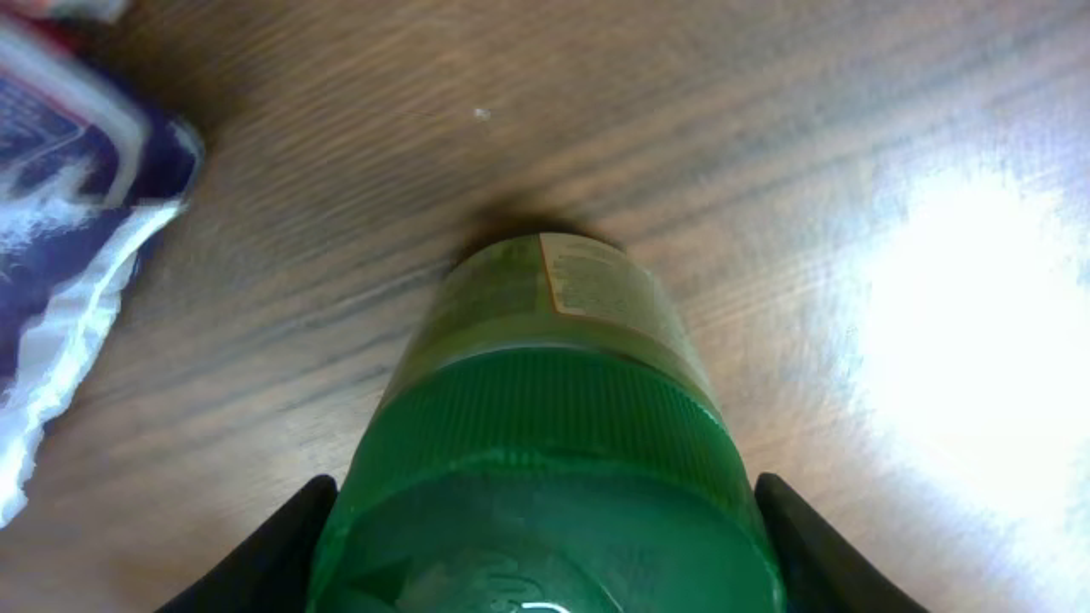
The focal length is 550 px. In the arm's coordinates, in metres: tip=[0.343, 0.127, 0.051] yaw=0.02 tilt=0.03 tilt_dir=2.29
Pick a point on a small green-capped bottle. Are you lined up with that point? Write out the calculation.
Small green-capped bottle: pixel (571, 298)
Spot straight below the gripper: (544, 345)
Error right in the picture ≈ 0.006 m
Error up in the picture ≈ 0.033 m
Picture right, in the arm's axes = (cos(yaw), sin(yaw)) = (cos(0.02), sin(0.02)) = (1.000, 0.020)
Picture up, in the arm's axes = (-sin(yaw), cos(yaw)) = (-0.020, 1.000)
Move = error right × picture right + error up × picture up = 0.006 × (1.000, 0.020) + 0.033 × (-0.020, 1.000) = (0.005, 0.033) m
New position = tip + move = (0.343, 0.127) + (0.005, 0.033) = (0.348, 0.160) m
Length of the move = √(0.005² + 0.033²) = 0.033 m
Lined up (within 0.02 m)? 0.033 ≥ 0.02, so no
